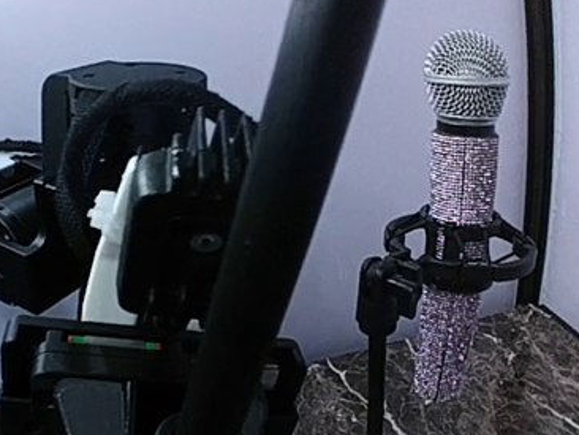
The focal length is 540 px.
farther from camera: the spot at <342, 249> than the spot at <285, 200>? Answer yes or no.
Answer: Yes.
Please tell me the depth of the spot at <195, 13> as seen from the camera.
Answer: Close to 579 mm.
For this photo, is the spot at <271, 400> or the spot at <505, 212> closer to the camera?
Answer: It looks like the spot at <271, 400> is nearer.
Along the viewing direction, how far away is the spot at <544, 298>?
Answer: The camera is 813 mm from the spot at <544, 298>.
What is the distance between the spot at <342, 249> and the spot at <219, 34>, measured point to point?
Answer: It's about 320 mm.
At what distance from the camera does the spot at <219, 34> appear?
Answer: Somewhere near 594 mm.
